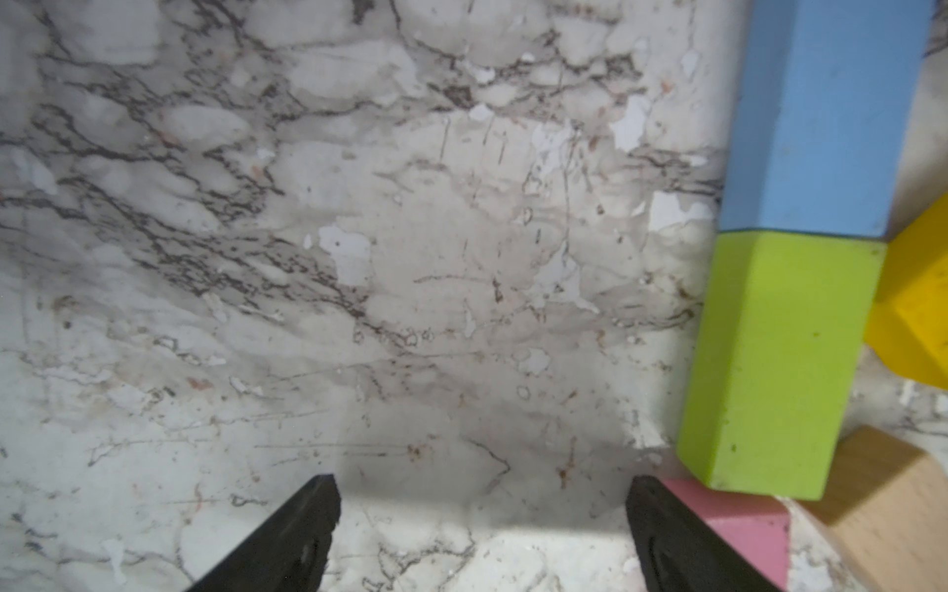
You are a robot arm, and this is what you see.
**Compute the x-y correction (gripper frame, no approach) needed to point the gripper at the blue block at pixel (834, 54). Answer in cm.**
7.5 centimeters to the right; 10.0 centimeters up

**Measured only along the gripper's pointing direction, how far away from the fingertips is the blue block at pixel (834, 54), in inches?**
around 0.9 inches

